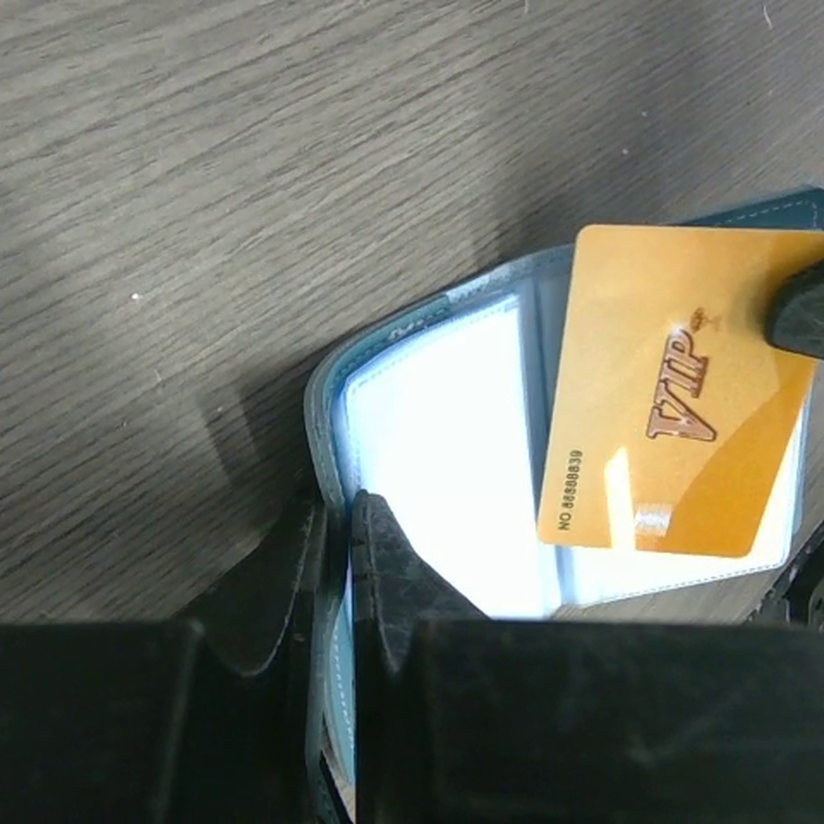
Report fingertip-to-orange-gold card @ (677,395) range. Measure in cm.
8.2 centimetres.
